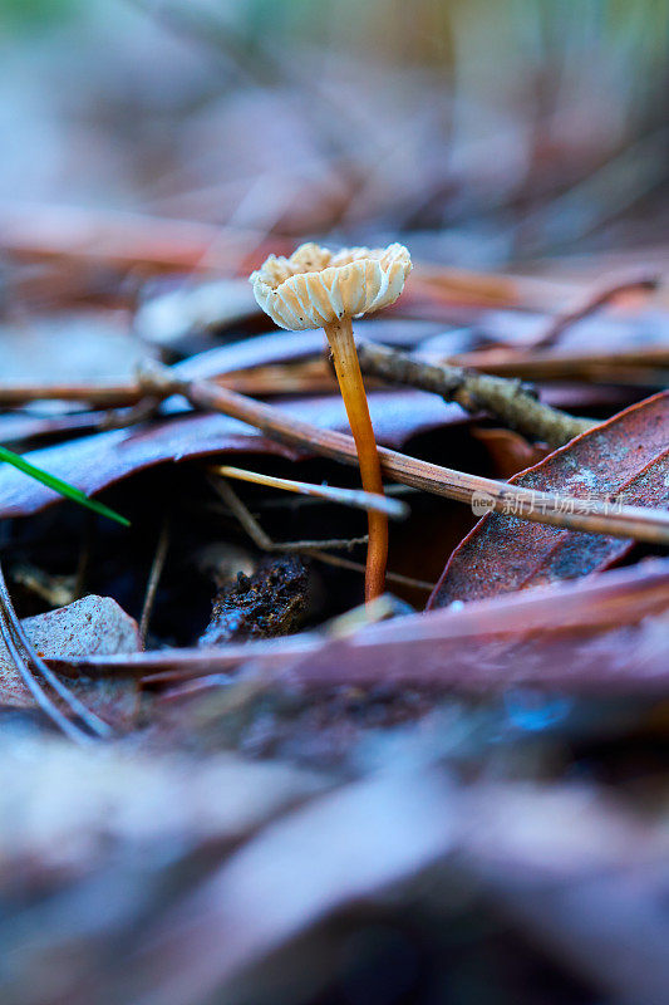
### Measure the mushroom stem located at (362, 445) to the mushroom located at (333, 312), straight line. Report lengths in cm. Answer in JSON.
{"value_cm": 1.1}

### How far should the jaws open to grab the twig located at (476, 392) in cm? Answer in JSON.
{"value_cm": 0.3}

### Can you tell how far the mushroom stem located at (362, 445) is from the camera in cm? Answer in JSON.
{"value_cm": 7.7}

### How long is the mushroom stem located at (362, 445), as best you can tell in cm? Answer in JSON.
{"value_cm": 2.2}

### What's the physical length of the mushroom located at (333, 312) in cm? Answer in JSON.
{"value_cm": 2.7}

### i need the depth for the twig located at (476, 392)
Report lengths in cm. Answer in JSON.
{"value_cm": 8.7}

